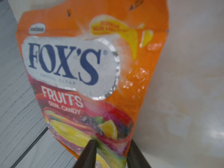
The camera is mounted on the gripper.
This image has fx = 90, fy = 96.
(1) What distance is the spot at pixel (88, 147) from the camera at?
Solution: The depth of the spot at pixel (88, 147) is 7.5 centimeters.
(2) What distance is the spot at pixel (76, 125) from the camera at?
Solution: The depth of the spot at pixel (76, 125) is 8.5 centimeters.
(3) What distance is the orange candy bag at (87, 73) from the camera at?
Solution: The depth of the orange candy bag at (87, 73) is 6.1 centimeters.
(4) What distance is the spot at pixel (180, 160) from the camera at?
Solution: The depth of the spot at pixel (180, 160) is 7.0 centimeters.
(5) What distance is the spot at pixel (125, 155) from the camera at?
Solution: The depth of the spot at pixel (125, 155) is 7.4 centimeters.
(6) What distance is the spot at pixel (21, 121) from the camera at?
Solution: The depth of the spot at pixel (21, 121) is 16.6 centimeters.
